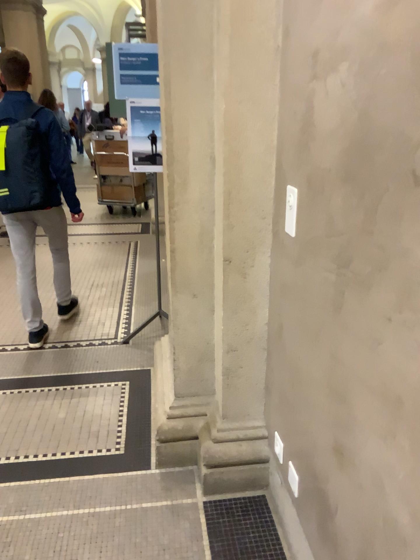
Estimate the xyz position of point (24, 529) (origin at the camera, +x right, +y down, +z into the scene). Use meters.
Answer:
(-0.69, 0.93, 1.71)

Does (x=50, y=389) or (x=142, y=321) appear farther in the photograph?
(x=142, y=321)

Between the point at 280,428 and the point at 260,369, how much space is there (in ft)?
0.82

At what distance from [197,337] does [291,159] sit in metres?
0.85

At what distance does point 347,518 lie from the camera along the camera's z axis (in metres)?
1.09

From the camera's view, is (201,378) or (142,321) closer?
(201,378)

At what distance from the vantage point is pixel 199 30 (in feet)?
5.02

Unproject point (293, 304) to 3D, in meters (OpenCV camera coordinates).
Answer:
(0.25, 0.08, 1.42)

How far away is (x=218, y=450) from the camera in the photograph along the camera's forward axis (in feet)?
6.00

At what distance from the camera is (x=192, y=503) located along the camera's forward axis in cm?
181

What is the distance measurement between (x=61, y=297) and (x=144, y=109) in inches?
54.5

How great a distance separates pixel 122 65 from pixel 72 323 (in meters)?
1.76

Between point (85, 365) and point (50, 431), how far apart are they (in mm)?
607

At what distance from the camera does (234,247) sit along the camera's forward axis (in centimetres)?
161

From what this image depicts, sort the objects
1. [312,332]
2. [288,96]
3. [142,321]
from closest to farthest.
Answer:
[312,332] < [288,96] < [142,321]

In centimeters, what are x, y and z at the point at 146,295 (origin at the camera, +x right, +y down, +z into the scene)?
(-50, 13, 360)

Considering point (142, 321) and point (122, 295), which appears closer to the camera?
point (142, 321)

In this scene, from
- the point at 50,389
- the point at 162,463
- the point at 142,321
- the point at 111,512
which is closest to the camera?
the point at 111,512

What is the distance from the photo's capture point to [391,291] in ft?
2.72

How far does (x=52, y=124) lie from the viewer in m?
2.78

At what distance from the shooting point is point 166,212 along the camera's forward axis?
1.75 meters

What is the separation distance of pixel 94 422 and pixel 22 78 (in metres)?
2.00

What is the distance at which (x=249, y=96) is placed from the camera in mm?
1456
